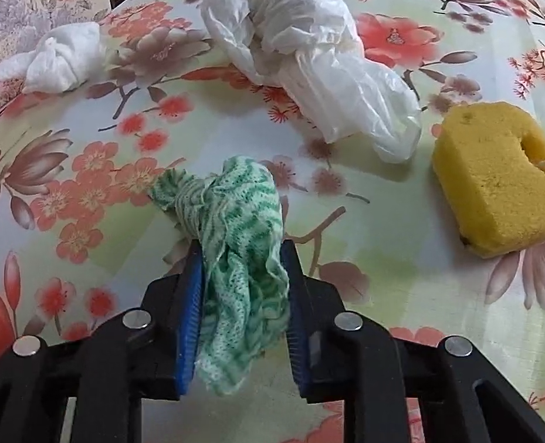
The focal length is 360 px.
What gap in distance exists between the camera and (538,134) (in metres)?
0.128

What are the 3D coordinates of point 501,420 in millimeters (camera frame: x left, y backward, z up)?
(-47, -55, -43)

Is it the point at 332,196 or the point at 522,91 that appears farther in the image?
the point at 522,91

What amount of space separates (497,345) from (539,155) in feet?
0.265

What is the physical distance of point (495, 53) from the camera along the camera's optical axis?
0.677 feet

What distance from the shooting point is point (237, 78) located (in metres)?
0.205

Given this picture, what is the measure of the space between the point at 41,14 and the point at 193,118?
1.672ft

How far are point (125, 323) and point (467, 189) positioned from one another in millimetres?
124

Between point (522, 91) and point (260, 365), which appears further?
point (522, 91)

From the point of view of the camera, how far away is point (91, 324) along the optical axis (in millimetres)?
136

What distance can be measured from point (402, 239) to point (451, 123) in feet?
0.177

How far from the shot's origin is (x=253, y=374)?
12.5cm

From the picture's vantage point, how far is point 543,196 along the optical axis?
11.3cm

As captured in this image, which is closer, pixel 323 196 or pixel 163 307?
pixel 163 307

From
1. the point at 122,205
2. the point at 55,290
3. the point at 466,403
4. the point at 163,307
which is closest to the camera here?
the point at 466,403

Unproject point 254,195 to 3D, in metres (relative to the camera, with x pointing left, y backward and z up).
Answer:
(0.006, -0.121, 0.009)

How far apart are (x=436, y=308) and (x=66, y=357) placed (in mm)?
127

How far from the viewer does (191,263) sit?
4.19 inches

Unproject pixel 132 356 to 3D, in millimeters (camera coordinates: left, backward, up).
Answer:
(29, -71, -31)

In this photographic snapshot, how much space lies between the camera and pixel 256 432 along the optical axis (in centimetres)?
11.4

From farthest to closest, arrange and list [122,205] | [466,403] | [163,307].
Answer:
[122,205], [163,307], [466,403]

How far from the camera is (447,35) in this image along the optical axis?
0.717 feet

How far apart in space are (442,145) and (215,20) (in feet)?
0.415
